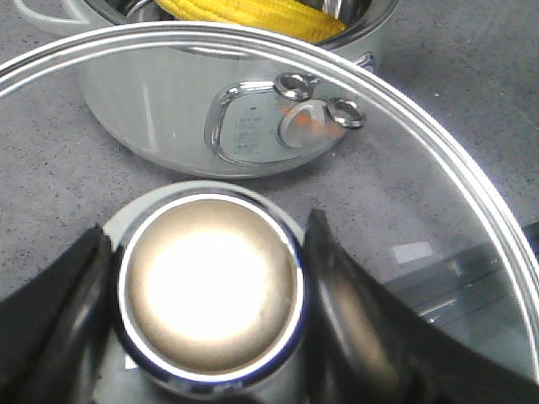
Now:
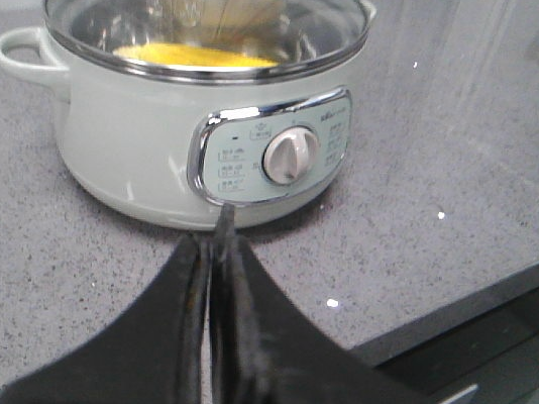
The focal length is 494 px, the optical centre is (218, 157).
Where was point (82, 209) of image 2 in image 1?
[103, 147]
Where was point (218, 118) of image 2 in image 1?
[238, 89]
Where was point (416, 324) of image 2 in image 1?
[407, 277]
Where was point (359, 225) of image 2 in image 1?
[368, 176]
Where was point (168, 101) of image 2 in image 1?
[188, 70]
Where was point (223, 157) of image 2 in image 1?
[240, 124]
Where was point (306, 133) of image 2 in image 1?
[324, 105]
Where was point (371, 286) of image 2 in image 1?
[371, 239]
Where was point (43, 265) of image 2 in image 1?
[70, 204]
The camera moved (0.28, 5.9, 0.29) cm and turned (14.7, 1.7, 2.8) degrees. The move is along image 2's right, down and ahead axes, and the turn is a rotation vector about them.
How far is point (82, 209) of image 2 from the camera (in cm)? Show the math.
Match in image 1: (103, 147)
Lens distortion: small
Without the rotation = (103, 147) rotated by (-14.7, -1.7, -2.8) degrees = (86, 283)
Disparity in y = 283 − 209 = 74 px
Pixels from centre = 283 − 157 = 126 px
Depth = (focal length × move down − pixels from centre × move ahead) ÷ disparity = (494 × 5.9 − 126 × 0.29) ÷ 74 = (2914.6 − 36.54) ÷ 74 = 2878.06 ÷ 74 = 38.9 cm
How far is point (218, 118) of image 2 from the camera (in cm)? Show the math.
Match in image 1: (238, 89)
Lens distortion: small
Without the rotation = (238, 89) rotated by (-14.7, -1.7, -2.8) degrees = (223, 216)
Disparity in y = 216 − 118 = 98 px
Pixels from centre = 216 − 157 = 59 px
Depth = (focal length × move down − pixels from centre × move ahead) ÷ disparity = (494 × 5.9 − 59 × 0.29) ÷ 98 = (2914.6 − 17.11) ÷ 98 = 2897.49 ÷ 98 = 29.6 cm
